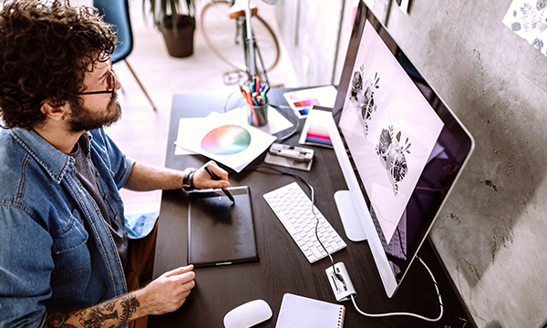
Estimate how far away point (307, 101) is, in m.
1.502
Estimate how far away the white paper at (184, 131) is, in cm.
133.2
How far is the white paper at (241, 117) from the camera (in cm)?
138.4
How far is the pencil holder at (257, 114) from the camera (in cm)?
133.8
